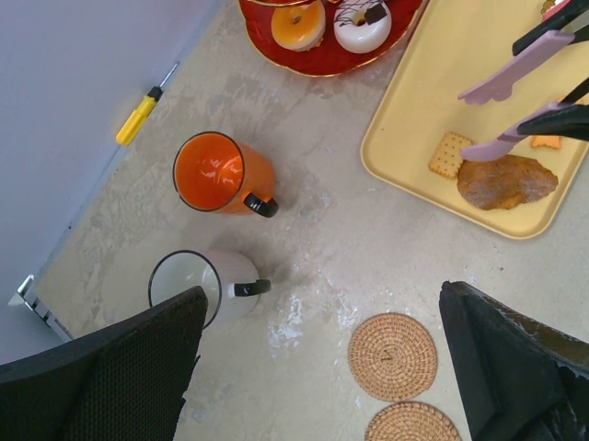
[request] Does a band rising from the image's bottom edge touch the white mug @ (221,271) before it touches the orange mug @ (223,174)?
[reply] Yes
[request] If the image is covered over from the top downward, is the orange mug @ (223,174) hidden before the white mug @ (221,271)?
[reply] Yes
